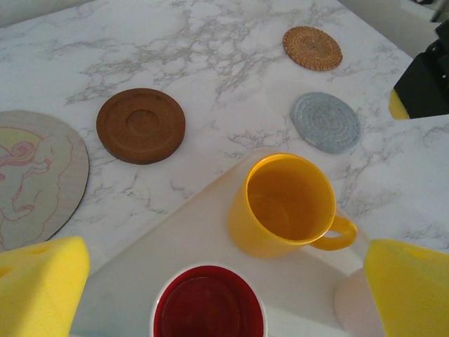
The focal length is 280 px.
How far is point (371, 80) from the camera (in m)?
0.468
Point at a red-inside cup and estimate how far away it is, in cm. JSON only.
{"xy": [208, 305], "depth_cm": 26.4}
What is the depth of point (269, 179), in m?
0.286
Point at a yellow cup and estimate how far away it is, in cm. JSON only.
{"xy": [287, 203], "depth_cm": 31.0}
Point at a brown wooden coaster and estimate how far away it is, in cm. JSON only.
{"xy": [141, 124], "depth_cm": 34.7}
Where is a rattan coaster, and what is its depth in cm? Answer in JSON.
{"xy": [312, 48], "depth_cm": 47.6}
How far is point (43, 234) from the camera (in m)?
0.276
